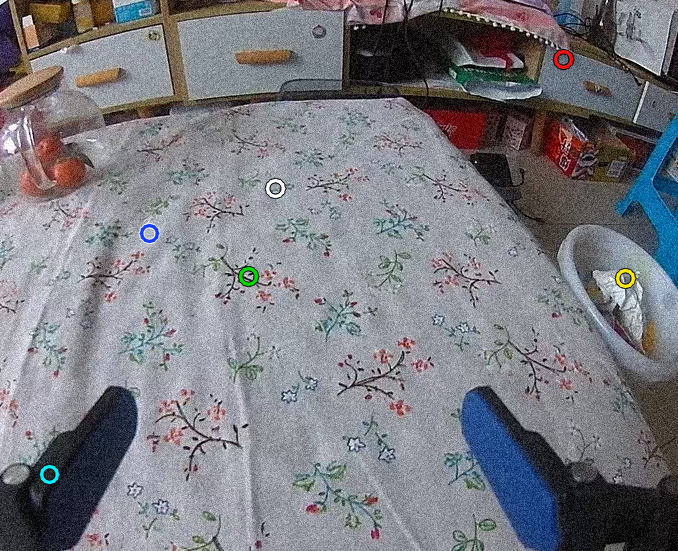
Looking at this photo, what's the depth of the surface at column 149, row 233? Around 0.303 m
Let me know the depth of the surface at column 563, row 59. Around 0.828 m
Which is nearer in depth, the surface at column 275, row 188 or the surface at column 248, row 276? The surface at column 248, row 276
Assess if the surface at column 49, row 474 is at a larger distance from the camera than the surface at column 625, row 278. No
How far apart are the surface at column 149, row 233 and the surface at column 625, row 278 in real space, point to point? Around 0.510 m
